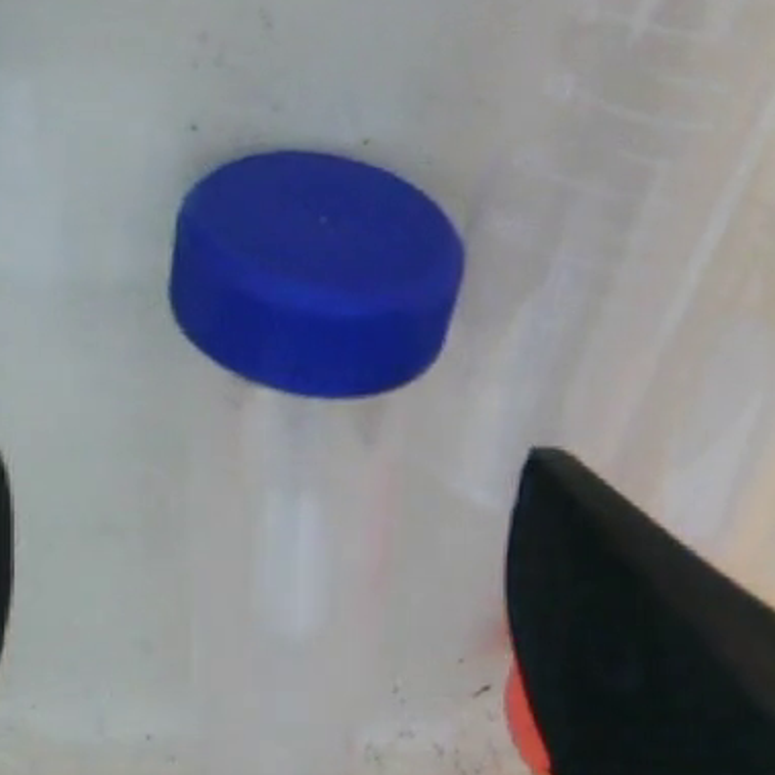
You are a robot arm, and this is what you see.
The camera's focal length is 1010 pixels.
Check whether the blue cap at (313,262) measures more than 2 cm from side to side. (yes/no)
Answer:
Yes
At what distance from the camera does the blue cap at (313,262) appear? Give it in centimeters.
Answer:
Depth: 11.2 cm.
